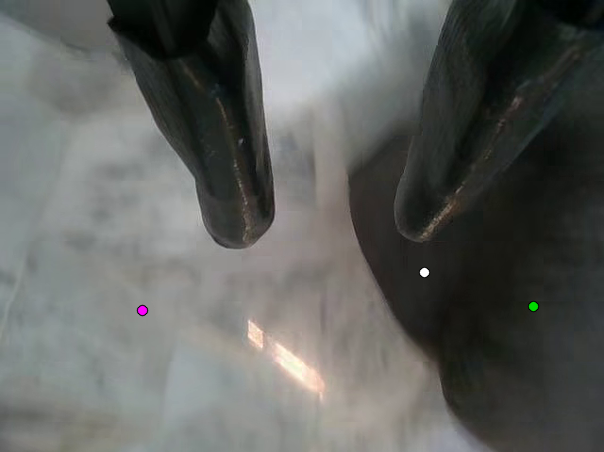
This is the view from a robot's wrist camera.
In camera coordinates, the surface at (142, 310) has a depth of 78 centimeters.
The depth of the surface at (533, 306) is 23 centimeters.
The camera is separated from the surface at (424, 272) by 35 centimeters.
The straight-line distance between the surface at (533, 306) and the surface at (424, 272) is 12 centimeters.
